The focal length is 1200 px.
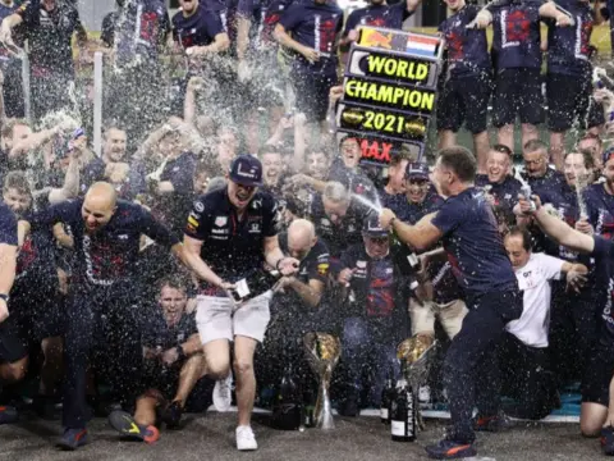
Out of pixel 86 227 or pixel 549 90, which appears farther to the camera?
pixel 549 90

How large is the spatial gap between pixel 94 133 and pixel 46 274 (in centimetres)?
234

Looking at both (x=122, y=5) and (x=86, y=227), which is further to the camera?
(x=122, y=5)

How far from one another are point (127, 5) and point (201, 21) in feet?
2.76

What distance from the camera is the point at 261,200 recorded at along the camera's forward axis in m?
8.33

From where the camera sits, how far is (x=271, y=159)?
1013 centimetres

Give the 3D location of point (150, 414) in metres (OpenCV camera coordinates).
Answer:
(-1.10, 1.29, 8.53)

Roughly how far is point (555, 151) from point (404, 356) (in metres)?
2.97

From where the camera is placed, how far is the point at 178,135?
1108 cm

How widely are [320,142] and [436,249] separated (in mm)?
2392

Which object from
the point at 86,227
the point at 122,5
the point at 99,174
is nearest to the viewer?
the point at 86,227

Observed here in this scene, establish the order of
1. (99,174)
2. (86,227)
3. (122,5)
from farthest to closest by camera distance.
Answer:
(122,5) → (99,174) → (86,227)

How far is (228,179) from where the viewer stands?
8.65 m

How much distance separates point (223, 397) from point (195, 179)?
1888 mm

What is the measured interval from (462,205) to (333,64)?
13.6 ft

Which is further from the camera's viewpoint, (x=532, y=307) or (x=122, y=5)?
(x=122, y=5)

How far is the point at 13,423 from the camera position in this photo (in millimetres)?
8728

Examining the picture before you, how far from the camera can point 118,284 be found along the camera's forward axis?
8539mm

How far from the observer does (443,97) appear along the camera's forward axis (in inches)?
438

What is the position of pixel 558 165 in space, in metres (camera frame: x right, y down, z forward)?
(2.18, -0.56, 10.40)

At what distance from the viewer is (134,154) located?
1102 cm

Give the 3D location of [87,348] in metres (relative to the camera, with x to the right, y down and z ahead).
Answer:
(-1.50, 0.81, 8.30)

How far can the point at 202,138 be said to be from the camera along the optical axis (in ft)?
36.3
